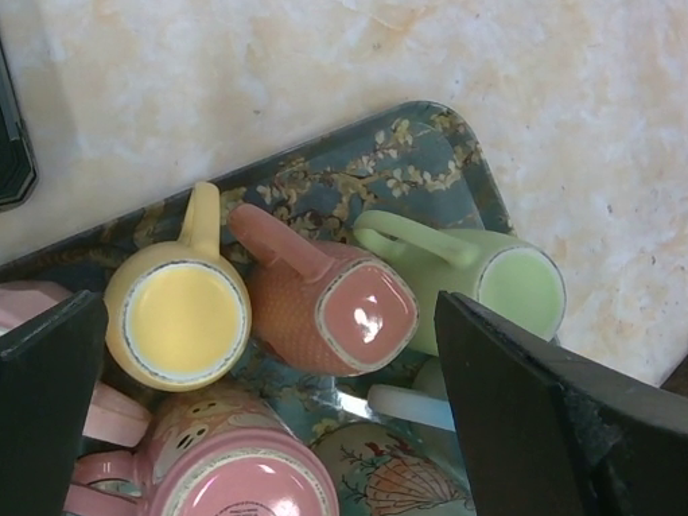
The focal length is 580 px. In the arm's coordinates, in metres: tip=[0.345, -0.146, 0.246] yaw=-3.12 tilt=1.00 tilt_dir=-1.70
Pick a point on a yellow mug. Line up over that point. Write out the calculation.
Yellow mug: pixel (177, 299)
Where the gripper would land: (205, 303)
Error right in the image ≈ -0.012 m
Error up in the image ≈ 0.001 m
Image right, in the arm's axes = (cos(yaw), sin(yaw)) = (cos(-3.12), sin(-3.12)) = (-1.000, -0.022)
Image up, in the arm's axes = (-sin(yaw), cos(yaw)) = (0.022, -1.000)
Move = error right × image right + error up × image up = -0.012 × (-1.000, -0.022) + 0.001 × (0.022, -1.000) = (0.012, -0.001) m
Target = tip + move = (0.345, -0.146) + (0.012, -0.001) = (0.357, -0.147) m
Distance to move = √(0.012² + (-0.001)²) = 0.012 m
Lined up before moving (within 0.02 m)? 0.012 < 0.02, so yes
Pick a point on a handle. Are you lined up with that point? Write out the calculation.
Handle: pixel (264, 235)
Where the gripper would land: (205, 303)
Error right in the image ≈ 0.035 m
Error up in the image ≈ 0.035 m
Image right, in the arm's axes = (cos(yaw), sin(yaw)) = (cos(-3.12), sin(-3.12)) = (-1.000, -0.022)
Image up, in the arm's axes = (-sin(yaw), cos(yaw)) = (0.022, -1.000)
Move = error right × image right + error up × image up = 0.035 × (-1.000, -0.022) + 0.035 × (0.022, -1.000) = (-0.034, -0.036) m
Target = tip + move = (0.345, -0.146) + (-0.034, -0.036) = (0.311, -0.182) m
Distance to move = √((-0.034)² + (-0.036)²) = 0.050 m
Lined up (within 0.02 m)? 0.050 ≥ 0.02, so no
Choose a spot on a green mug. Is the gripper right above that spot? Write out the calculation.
Green mug: pixel (482, 264)
Where the gripper would land: (205, 303)
Error right in the image ≈ 0.143 m
Error up in the image ≈ 0.020 m
Image right, in the arm's axes = (cos(yaw), sin(yaw)) = (cos(-3.12), sin(-3.12)) = (-1.000, -0.022)
Image up, in the arm's axes = (-sin(yaw), cos(yaw)) = (0.022, -1.000)
Move = error right × image right + error up × image up = 0.143 × (-1.000, -0.022) + 0.020 × (0.022, -1.000) = (-0.143, -0.023) m
Target = tip + move = (0.345, -0.146) + (-0.143, -0.023) = (0.202, -0.169) m
Distance to move = √((-0.143)² + (-0.023)²) = 0.145 m
Lined up (within 0.02 m)? 0.145 ≥ 0.02, so no
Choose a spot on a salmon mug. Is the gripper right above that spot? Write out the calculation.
Salmon mug: pixel (331, 298)
Where the gripper would land: (205, 303)
Error right in the image ≈ 0.060 m
Error up in the image ≈ 0.003 m
Image right, in the arm's axes = (cos(yaw), sin(yaw)) = (cos(-3.12), sin(-3.12)) = (-1.000, -0.022)
Image up, in the arm's axes = (-sin(yaw), cos(yaw)) = (0.022, -1.000)
Move = error right × image right + error up × image up = 0.060 × (-1.000, -0.022) + 0.003 × (0.022, -1.000) = (-0.060, -0.004) m
Target = tip + move = (0.345, -0.146) + (-0.060, -0.004) = (0.285, -0.150) m
Distance to move = √((-0.060)² + (-0.004)²) = 0.060 m
Lined up (within 0.02 m)? 0.060 ≥ 0.02, so no
